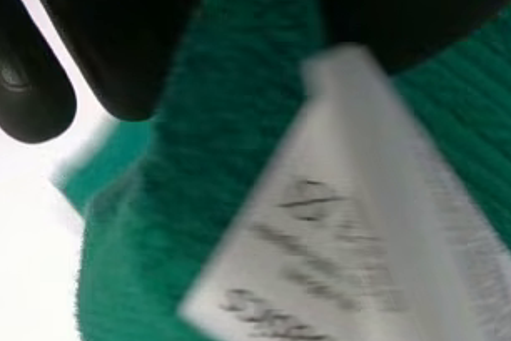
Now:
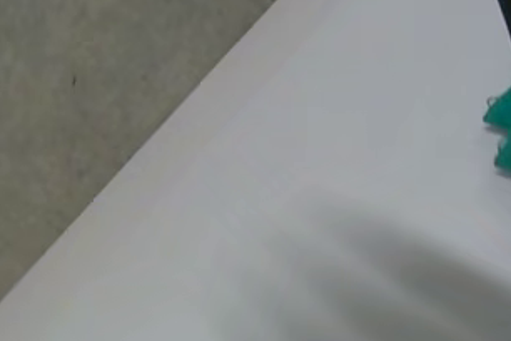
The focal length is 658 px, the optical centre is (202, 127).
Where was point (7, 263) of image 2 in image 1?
out of view
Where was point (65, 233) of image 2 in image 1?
out of view
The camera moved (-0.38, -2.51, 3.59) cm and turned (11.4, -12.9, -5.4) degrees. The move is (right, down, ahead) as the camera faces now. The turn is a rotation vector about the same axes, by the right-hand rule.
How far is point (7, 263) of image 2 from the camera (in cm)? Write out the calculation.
In image 1: out of view, so can't triangulate
Depth ~ 69.2 cm
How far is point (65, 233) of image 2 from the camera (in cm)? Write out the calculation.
In image 1: out of view, so can't triangulate
Depth ~ 69.4 cm
